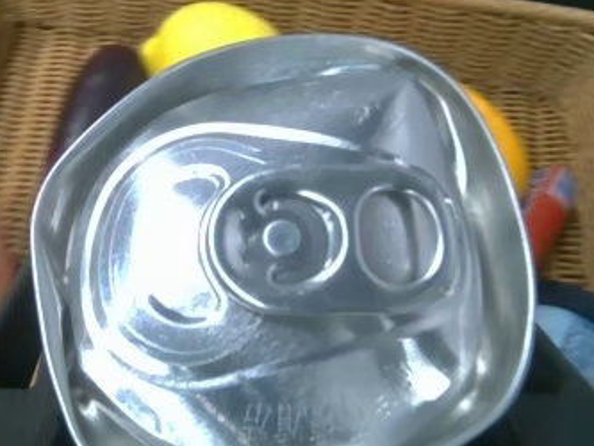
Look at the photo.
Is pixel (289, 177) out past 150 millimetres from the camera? no
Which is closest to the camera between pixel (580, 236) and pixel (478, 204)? pixel (478, 204)
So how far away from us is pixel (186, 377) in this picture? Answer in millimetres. about 69 millimetres
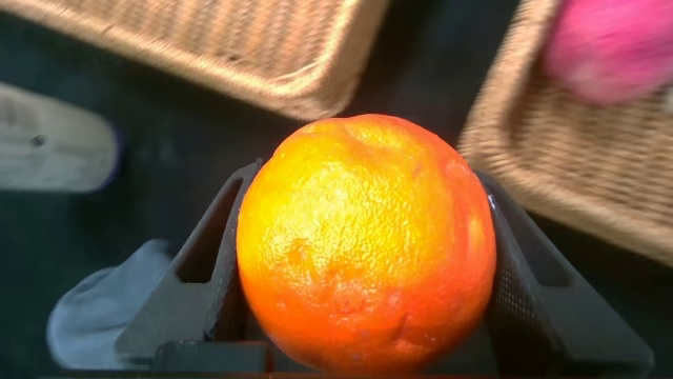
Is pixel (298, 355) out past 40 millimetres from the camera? yes
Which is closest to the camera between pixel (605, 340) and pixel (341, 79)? pixel (605, 340)
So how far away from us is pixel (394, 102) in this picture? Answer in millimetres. about 230 millimetres
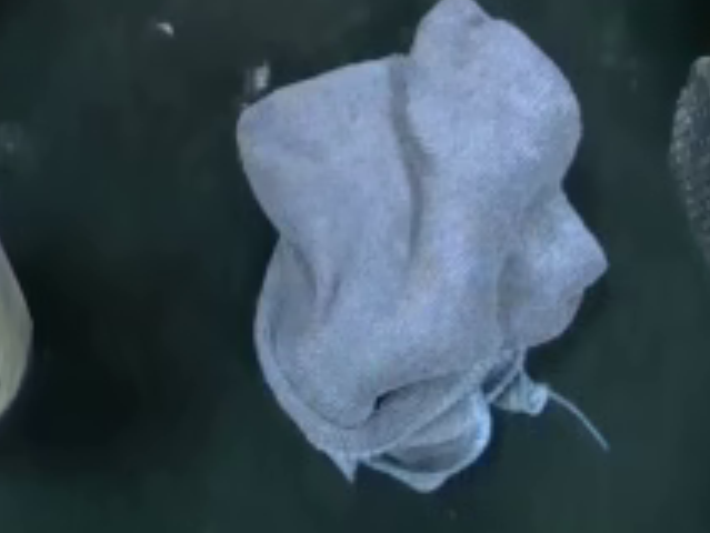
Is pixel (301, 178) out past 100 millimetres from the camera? yes
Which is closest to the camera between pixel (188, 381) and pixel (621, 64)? pixel (188, 381)
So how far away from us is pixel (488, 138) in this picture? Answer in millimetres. about 287 millimetres
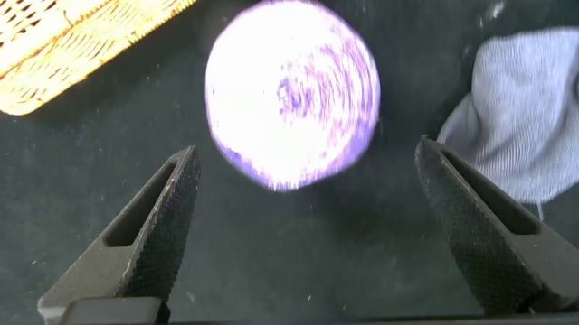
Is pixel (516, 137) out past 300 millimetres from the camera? no
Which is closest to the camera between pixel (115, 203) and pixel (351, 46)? pixel (351, 46)
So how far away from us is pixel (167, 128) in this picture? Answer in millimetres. about 218 millimetres
